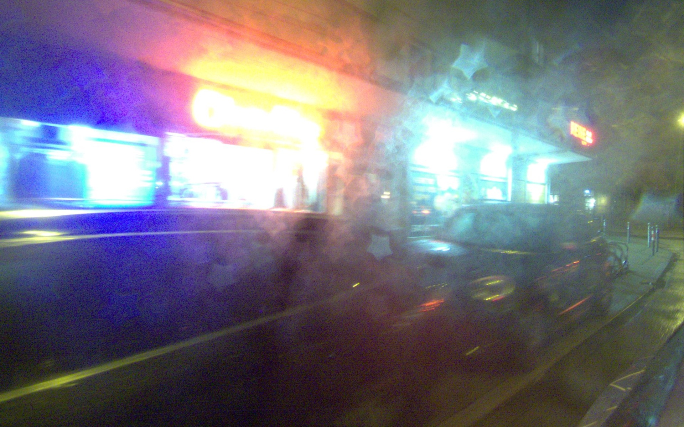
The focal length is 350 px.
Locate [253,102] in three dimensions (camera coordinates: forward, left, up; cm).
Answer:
(166, 39, 48)

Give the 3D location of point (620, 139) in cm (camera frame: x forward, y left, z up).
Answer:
(3902, -3128, 743)

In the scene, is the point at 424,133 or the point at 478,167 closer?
the point at 424,133

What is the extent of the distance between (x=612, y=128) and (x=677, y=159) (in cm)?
669

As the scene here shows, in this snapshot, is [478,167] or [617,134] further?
[617,134]

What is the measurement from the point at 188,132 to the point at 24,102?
7.20 ft

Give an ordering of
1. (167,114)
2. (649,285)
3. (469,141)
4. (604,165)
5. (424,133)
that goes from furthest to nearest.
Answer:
(604,165) → (469,141) → (424,133) → (649,285) → (167,114)

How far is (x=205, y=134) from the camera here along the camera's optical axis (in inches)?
277

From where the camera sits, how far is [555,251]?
3907 mm

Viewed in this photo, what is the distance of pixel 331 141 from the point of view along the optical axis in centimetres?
850

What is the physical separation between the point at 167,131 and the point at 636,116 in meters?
55.3

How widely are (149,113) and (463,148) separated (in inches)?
384

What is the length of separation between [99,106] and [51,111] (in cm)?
62

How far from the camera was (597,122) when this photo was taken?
3799cm

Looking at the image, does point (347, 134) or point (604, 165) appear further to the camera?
point (604, 165)

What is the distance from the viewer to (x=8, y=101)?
483 centimetres

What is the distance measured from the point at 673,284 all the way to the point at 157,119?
34.6ft

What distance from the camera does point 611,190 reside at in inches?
1509

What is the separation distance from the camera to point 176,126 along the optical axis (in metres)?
6.39

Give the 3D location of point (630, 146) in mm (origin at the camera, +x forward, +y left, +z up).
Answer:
(41810, -34574, 7232)

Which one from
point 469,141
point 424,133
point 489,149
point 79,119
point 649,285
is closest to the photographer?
point 79,119

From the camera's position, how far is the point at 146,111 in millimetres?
5956

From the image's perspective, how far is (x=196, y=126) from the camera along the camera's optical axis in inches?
250
